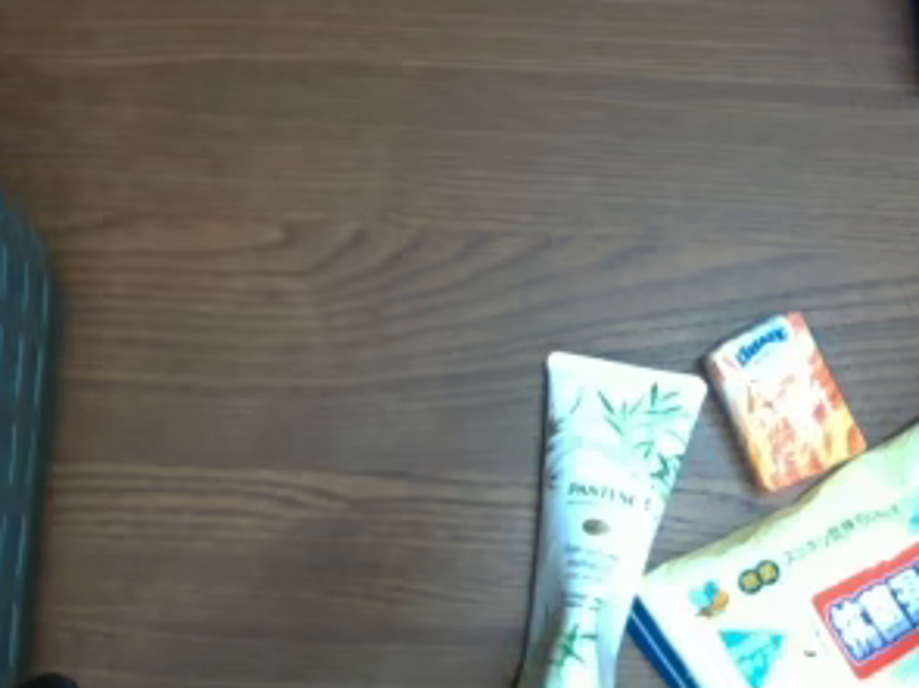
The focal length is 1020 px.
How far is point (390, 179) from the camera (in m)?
0.513
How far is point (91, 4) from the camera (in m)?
0.516
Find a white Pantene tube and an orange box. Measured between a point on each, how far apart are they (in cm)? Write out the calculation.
White Pantene tube: pixel (618, 406), depth ≈ 48.1 cm
Orange box: pixel (771, 375), depth ≈ 48.3 cm
Offset in the image plane ≈ 7.4 cm
Depth offset = 48.3 - 48.1 = 0.2 cm
Straight-line distance = sqrt(offset in the image plane^2 + depth offset^2) = sqrt(7.4^2 + 0.2^2) = 7.4 cm
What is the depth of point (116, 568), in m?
0.469
